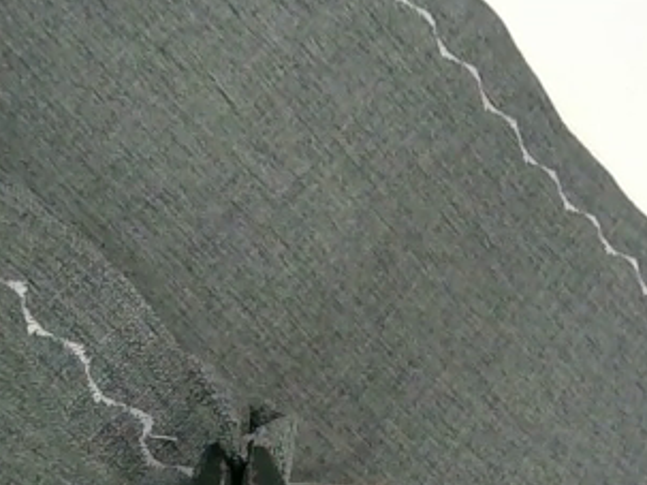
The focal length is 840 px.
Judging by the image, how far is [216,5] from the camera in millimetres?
255

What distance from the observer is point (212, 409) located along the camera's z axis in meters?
0.196

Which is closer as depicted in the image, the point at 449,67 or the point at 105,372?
the point at 105,372

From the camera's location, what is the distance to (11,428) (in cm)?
19.2

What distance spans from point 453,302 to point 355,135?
6.1 cm

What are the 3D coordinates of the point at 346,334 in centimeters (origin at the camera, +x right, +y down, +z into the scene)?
(0.7, 2.8, 24.9)

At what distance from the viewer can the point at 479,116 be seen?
0.289 metres

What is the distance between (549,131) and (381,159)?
0.068 metres

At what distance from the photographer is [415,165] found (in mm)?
275

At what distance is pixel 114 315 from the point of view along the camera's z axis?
199mm

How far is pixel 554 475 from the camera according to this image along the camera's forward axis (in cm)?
27.5

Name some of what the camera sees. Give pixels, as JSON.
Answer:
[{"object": "napkin", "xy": [242, 449]}]

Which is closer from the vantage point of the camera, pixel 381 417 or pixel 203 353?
pixel 203 353

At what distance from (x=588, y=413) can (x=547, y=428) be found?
0.71 inches

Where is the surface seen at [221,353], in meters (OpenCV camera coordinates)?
(-0.028, 0.031, 0.227)

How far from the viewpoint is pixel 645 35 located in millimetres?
339

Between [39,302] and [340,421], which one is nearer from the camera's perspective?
[39,302]

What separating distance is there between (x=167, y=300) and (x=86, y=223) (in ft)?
0.097
